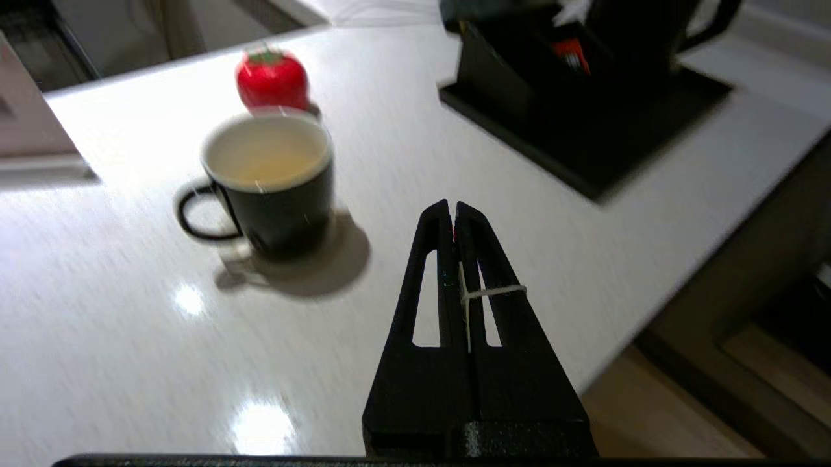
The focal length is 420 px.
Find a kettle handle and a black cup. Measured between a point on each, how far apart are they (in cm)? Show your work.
Kettle handle: at (714, 28), depth ≈ 54.1 cm
Black cup: at (275, 203), depth ≈ 29.6 cm
Offset across the image ≈ 54.4 cm
Depth offset = 54.1 - 29.6 = 24.5 cm
Total distance = √(offset across the image² + depth offset²) = √(54.4² + 24.5²) = 59.7 cm
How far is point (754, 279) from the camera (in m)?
0.940
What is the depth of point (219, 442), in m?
0.262
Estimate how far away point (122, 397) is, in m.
0.274
